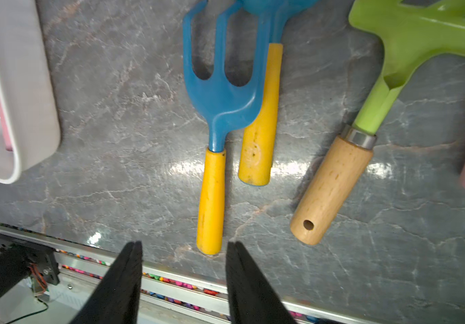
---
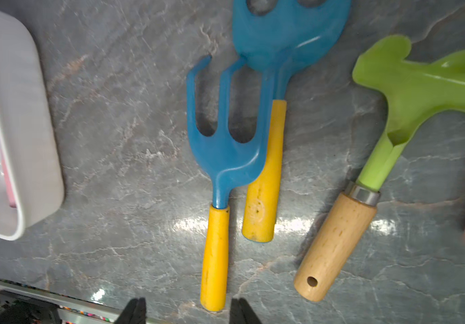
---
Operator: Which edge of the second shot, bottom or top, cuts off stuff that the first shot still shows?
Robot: Bottom.
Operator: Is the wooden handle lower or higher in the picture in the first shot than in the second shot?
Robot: Higher.
